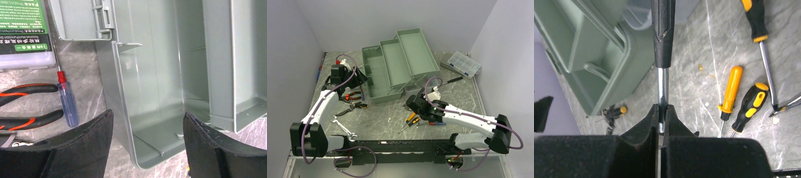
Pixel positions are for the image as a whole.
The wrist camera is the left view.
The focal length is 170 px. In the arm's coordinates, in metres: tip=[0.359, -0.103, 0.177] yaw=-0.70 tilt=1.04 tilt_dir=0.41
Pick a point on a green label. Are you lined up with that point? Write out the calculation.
Green label: pixel (19, 42)
Going straight down, the gripper lands at: (122, 108)
Gap right in the picture: about -0.097 m
Gap up in the picture: about 0.073 m
Picture right, in the arm's axes = (cos(yaw), sin(yaw)) = (cos(-0.70), sin(-0.70)) = (0.765, -0.644)
Picture up, in the arm's axes = (-sin(yaw), cos(yaw)) = (0.644, 0.765)
Move = gap right * picture right + gap up * picture up = -0.097 * (0.765, -0.644) + 0.073 * (0.644, 0.765) = (-0.027, 0.118) m
New position = tip + move = (0.359, -0.103) + (-0.027, 0.118) = (0.332, 0.015) m
Distance to move = sqrt((-0.027)^2 + 0.118^2) = 0.121 m
Lined up (within 0.02 m)? 0.121 >= 0.02, so no
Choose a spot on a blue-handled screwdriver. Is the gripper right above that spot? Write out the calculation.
Blue-handled screwdriver: pixel (67, 110)
Going straight down, the gripper lands at: (122, 108)
Gap right in the picture: about -0.041 m
Gap up in the picture: about -0.010 m
Picture right, in the arm's axes = (cos(yaw), sin(yaw)) = (cos(-0.70), sin(-0.70)) = (0.765, -0.644)
Picture up, in the arm's axes = (-sin(yaw), cos(yaw)) = (0.644, 0.765)
Move = gap right * picture right + gap up * picture up = -0.041 * (0.765, -0.644) + (-0.010) * (0.644, 0.765) = (-0.038, 0.019) m
New position = tip + move = (0.359, -0.103) + (-0.038, 0.019) = (0.321, -0.084) m
Distance to move = sqrt((-0.038)^2 + 0.019^2) = 0.042 m
Lined up (within 0.02 m)? 0.042 >= 0.02, so no
